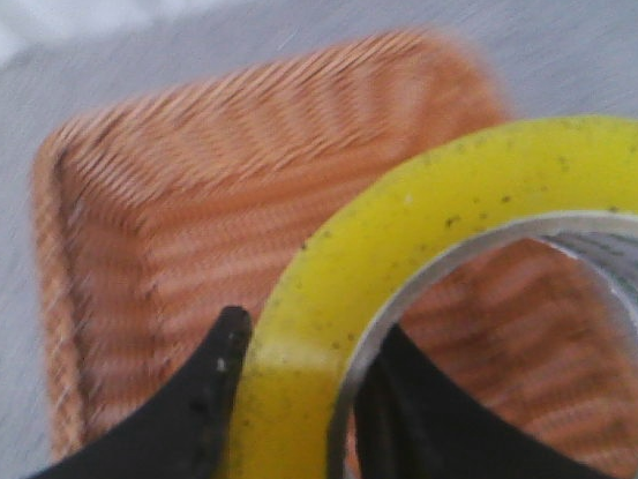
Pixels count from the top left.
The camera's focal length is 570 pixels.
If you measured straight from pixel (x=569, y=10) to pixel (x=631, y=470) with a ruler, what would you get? 28.7 centimetres
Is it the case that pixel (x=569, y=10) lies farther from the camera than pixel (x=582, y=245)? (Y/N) Y
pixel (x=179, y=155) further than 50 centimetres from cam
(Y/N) N
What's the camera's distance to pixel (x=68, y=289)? 27.4 centimetres
